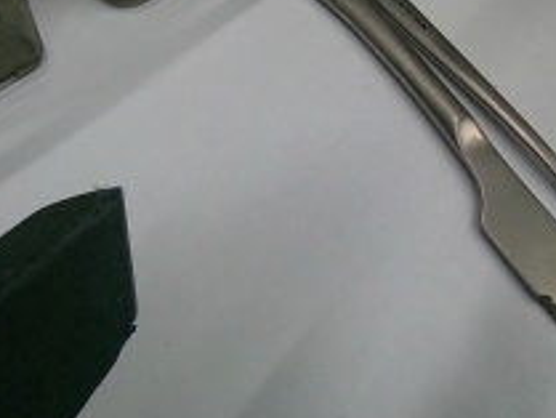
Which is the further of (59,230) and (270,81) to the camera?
(270,81)

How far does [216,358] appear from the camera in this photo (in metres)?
0.139

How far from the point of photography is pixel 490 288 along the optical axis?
0.149 meters

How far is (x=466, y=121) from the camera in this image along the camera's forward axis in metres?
0.180

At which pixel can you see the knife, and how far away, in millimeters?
(541,251), 152 millimeters

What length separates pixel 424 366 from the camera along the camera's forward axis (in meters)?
0.137

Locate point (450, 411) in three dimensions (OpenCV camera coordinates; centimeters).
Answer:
(4.0, 4.6, 13.0)

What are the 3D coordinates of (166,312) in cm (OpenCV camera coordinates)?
(-2.6, 2.5, 14.6)

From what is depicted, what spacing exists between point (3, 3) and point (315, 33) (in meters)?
0.099

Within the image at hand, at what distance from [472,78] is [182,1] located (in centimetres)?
11.2

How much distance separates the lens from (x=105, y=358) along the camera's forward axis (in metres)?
0.086

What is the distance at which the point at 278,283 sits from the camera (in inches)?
5.91

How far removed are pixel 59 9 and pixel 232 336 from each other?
143 millimetres

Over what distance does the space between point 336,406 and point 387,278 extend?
3.6 centimetres

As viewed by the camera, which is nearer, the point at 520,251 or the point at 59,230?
the point at 59,230

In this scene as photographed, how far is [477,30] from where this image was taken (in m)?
0.215

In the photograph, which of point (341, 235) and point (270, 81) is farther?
point (270, 81)

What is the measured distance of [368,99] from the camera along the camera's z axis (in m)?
0.191
